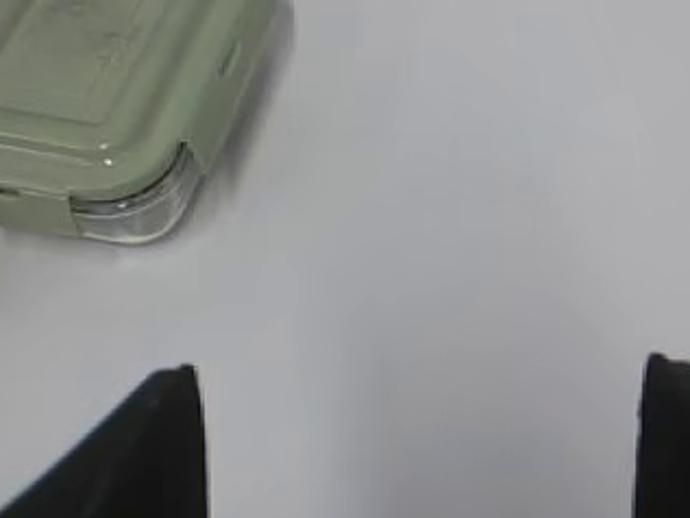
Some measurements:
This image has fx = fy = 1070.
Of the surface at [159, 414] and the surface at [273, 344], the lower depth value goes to the surface at [159, 414].
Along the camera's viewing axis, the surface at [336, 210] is 41.1 centimeters out.
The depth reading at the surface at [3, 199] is 37.0 centimeters.
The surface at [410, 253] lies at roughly 39.8 centimeters from the camera.
